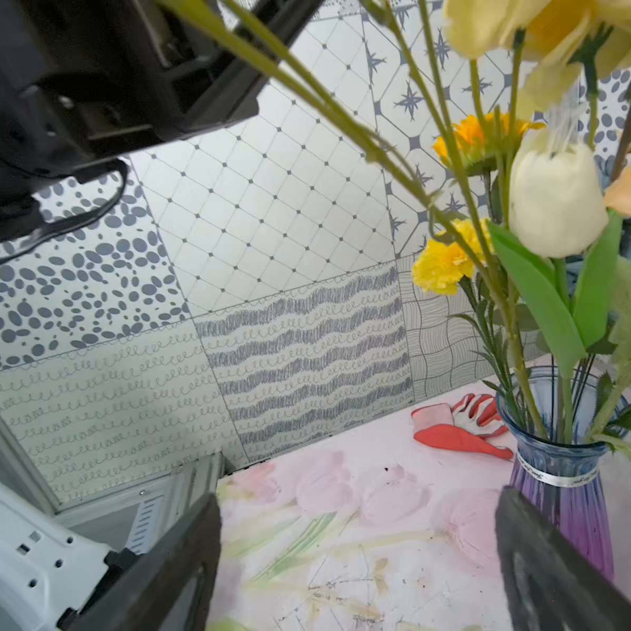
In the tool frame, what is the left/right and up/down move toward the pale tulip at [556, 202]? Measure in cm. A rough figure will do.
8 right, 6 up
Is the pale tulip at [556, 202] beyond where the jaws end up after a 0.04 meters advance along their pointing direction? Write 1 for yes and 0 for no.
1
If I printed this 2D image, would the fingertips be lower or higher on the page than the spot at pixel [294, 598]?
higher
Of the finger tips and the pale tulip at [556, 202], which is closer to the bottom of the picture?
the finger tips
